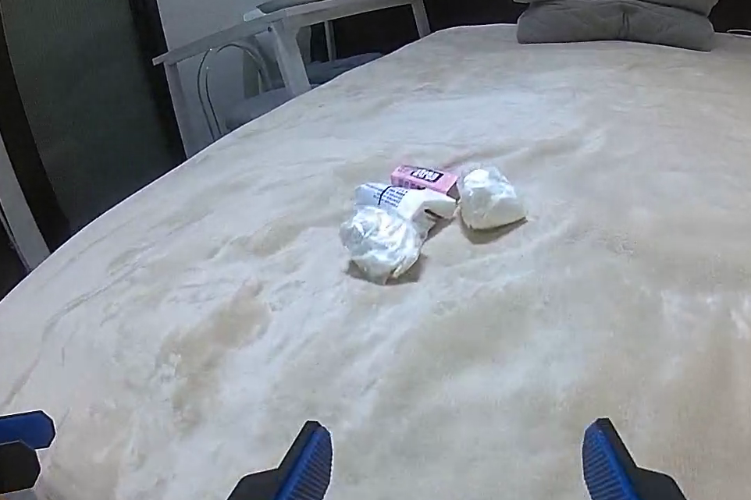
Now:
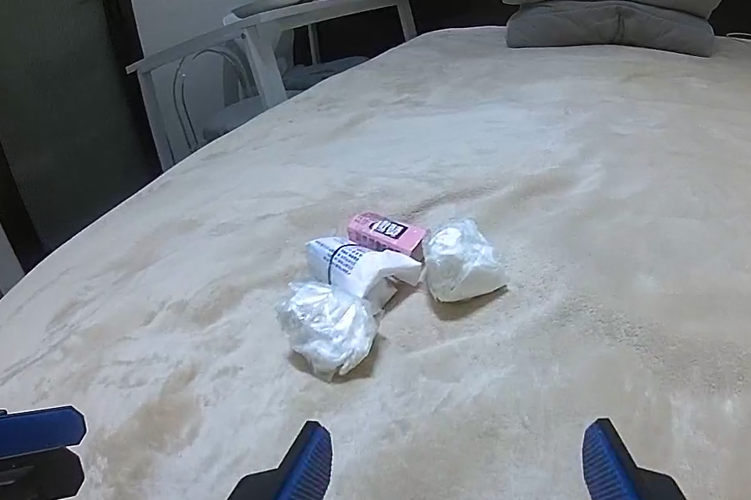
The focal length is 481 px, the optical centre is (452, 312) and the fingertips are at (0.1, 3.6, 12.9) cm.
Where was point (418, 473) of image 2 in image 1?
[464, 333]
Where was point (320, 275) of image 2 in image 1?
[373, 205]
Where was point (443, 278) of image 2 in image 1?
[475, 208]
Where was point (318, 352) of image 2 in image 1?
[376, 258]
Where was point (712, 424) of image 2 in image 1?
[695, 309]
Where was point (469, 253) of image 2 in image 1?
[496, 188]
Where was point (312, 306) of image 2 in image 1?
[371, 222]
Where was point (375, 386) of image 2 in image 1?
[423, 286]
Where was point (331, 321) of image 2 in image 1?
[387, 234]
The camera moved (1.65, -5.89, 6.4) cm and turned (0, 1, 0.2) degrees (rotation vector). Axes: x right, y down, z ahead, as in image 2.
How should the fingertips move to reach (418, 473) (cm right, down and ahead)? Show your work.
Same point in image 1: (464, 333)
Lens distortion: small
Corrected for the turn = (464, 333) rotated by (0, -1, -0.2) degrees = (456, 333)
Parallax in y = 333 - 473 = -140 px
Pixels from centre = 333 - 312 = 21 px
Depth = (focal length * move down - pixels from centre * move ahead) / parallax = (481 * (-5.89) - 21 * 6.4) / (-140) = (-2833.09 - 134.4) / (-140) = -2967.49 / (-140) = 21.2 cm
Right of the camera: about -1.6 cm
Down from the camera: about 7.4 cm
From the fingertips = (right, down, depth) - fingertips = (-1.6, 7.4, 21.2) - (0.1, 3.6, 12.9) = (-1.7, 3.8, 8.3) cm
Between the fingers? no
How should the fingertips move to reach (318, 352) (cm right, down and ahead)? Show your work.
Same point in image 1: (376, 258)
Lens distortion: small
Corrected for the turn = (376, 258) rotated by (0, -1, -0.2) degrees = (367, 258)
Parallax in y = 258 - 352 = -94 px
Pixels from centre = 258 - 312 = -54 px
Depth = (focal length * move down - pixels from centre * move ahead) / parallax = (481 * (-5.89) - (-54) * 6.4) / (-94) = (-2833.09 - (-345.6)) / (-94) = -2487.49 / (-94) = 26.5 cm
Right of the camera: about -7.6 cm
Down from the camera: about 2.3 cm
From the fingertips = (right, down, depth) - fingertips = (-7.6, 2.3, 26.5) - (0.1, 3.6, 12.9) = (-7.7, -1.3, 13.6) cm
Between the fingers? no
